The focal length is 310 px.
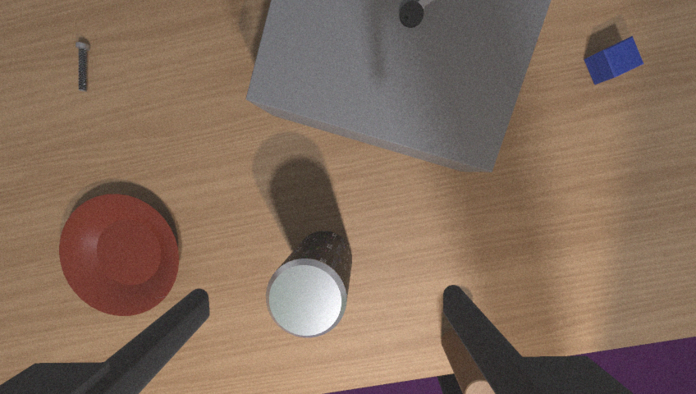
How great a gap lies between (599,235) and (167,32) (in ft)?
1.776

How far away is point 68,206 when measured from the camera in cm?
37.9

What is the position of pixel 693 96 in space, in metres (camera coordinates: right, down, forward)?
(0.369, -0.107, 0.331)

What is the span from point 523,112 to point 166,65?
0.407 metres

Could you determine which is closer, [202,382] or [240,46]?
[240,46]

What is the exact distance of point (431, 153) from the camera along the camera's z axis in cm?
26.8

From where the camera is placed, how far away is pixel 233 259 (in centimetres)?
37.4

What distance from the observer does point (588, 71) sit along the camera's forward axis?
1.097 feet

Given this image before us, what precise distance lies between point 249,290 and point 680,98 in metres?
0.526

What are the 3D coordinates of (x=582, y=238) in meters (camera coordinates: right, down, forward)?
(0.264, 0.047, 0.350)

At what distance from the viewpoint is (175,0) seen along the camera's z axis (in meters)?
0.351

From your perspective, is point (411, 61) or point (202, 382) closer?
point (411, 61)

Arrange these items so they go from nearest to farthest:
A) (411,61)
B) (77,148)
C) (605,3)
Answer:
(411,61) < (605,3) < (77,148)

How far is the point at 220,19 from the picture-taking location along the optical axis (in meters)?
0.350

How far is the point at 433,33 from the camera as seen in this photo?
25.9cm

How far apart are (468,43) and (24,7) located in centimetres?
49.6

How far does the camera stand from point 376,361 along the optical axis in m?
0.376
